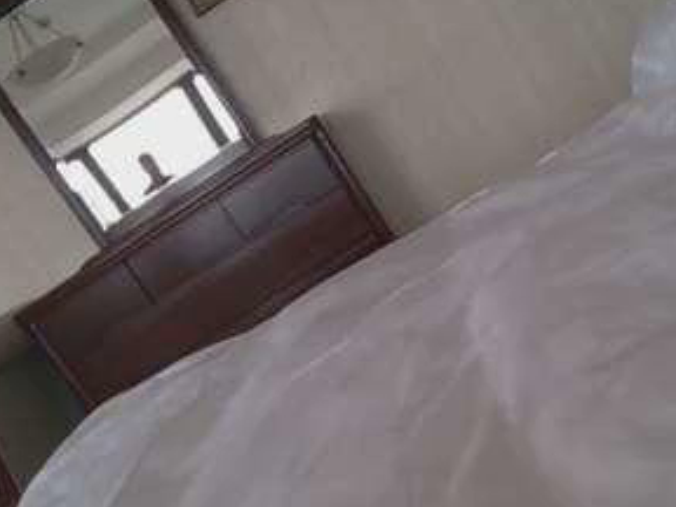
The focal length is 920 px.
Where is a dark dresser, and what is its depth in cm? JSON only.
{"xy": [285, 217], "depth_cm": 289.2}
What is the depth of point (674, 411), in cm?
43.1
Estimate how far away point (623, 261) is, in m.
0.630
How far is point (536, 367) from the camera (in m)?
0.567
